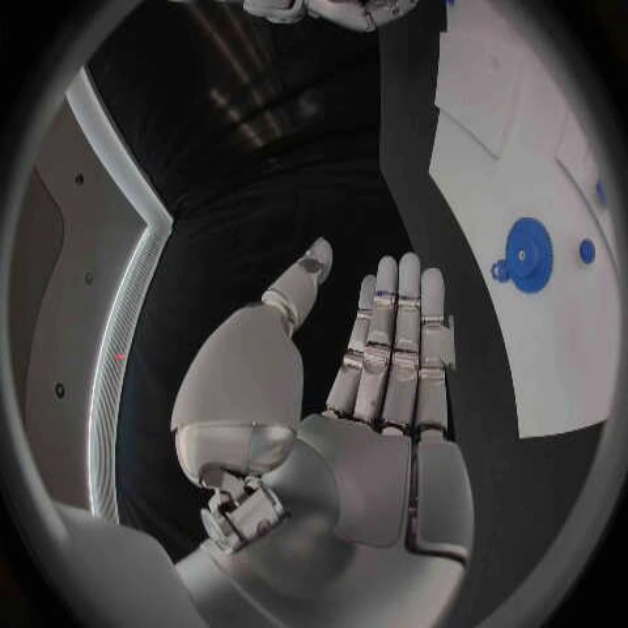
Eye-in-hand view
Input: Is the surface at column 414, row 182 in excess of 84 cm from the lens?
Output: No.
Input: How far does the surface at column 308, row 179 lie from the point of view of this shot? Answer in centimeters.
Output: 98.3 cm.
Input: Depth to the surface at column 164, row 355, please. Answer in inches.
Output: 30.8 in.
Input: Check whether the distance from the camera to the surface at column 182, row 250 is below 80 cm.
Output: No.
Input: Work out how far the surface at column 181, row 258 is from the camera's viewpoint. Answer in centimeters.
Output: 100.5 cm.
